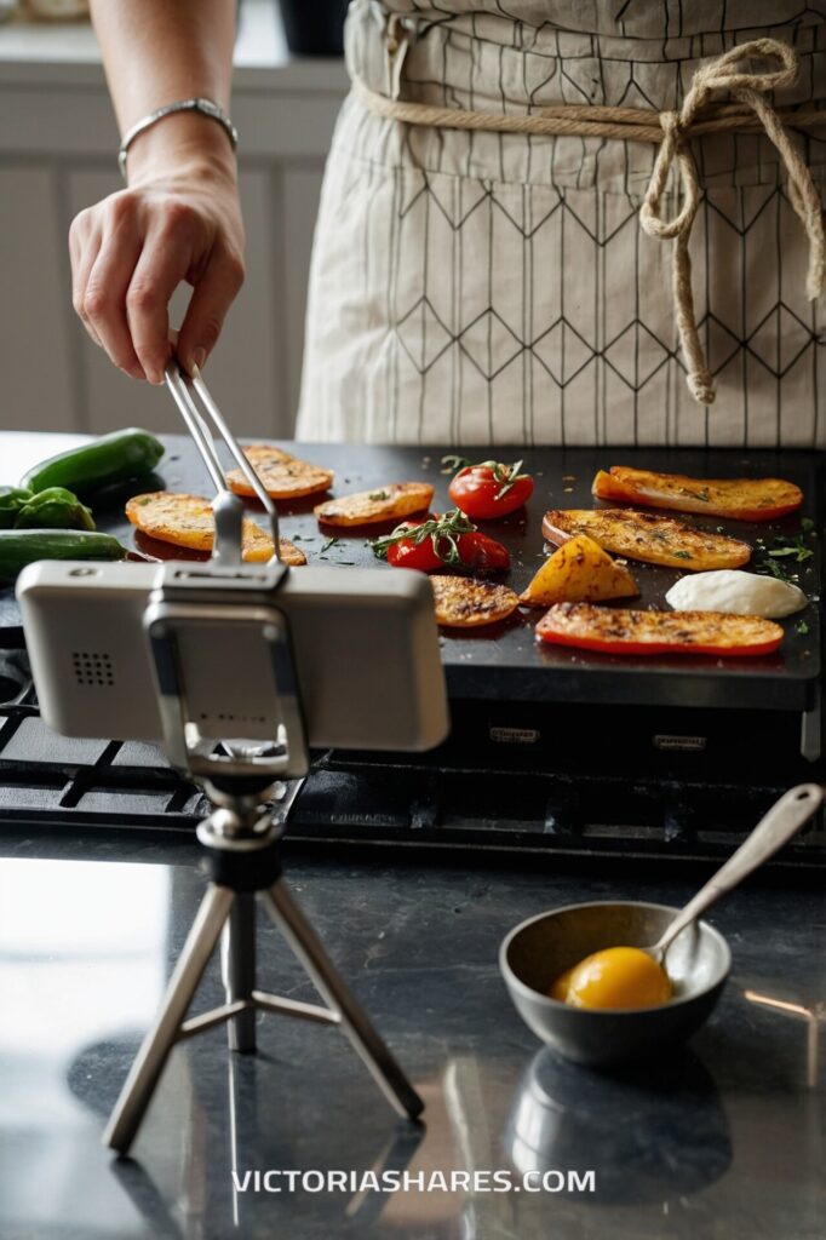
How wide does the metal bowl @ (598,933) measure? Report lengths in mm.
85 mm

Check the length of the smartphone @ (234,650). Report lengths in mm.
147 mm

Depth to the tripod @ (234,917), please. Report lengths in mm.
925 mm

